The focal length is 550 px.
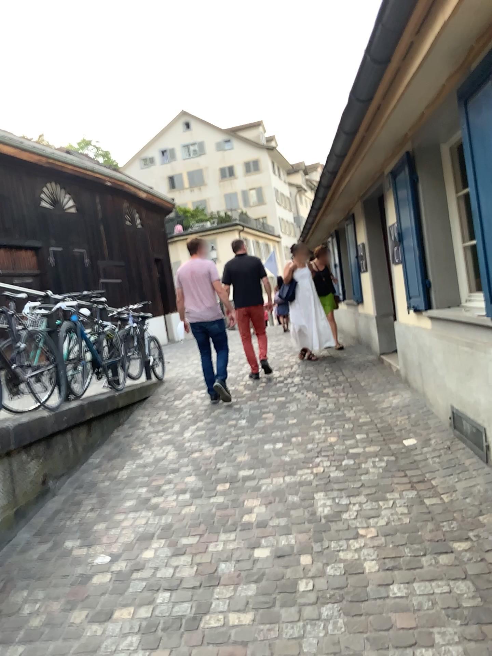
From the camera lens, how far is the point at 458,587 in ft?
7.68

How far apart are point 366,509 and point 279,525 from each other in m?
0.51

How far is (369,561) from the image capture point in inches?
103

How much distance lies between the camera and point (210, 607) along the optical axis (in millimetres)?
2443

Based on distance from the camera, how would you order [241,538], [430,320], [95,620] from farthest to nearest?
[430,320] > [241,538] > [95,620]

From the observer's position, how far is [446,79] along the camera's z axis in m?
3.00

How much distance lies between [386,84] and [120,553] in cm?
310

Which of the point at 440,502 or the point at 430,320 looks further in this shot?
the point at 430,320

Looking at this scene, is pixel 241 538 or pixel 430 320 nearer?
pixel 241 538

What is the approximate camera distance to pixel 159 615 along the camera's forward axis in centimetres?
243

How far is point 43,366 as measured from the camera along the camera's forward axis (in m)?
4.29

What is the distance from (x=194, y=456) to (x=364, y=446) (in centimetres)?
135

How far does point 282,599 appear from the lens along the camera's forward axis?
7.96ft

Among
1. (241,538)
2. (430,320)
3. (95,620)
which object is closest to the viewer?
(95,620)

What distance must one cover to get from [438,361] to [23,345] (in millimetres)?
3018

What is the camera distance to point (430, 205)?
167 inches

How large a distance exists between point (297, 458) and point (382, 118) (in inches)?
99.2

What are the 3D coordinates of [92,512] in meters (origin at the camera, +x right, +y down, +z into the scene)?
(-1.03, 1.24, 3.65)

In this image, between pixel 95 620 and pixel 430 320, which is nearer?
pixel 95 620

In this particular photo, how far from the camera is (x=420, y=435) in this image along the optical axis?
4105 mm

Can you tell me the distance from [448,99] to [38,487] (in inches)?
150

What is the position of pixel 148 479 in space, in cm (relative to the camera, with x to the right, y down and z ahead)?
(-74, 115, 410)

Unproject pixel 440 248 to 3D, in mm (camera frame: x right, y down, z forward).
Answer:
(1480, -592, 4180)
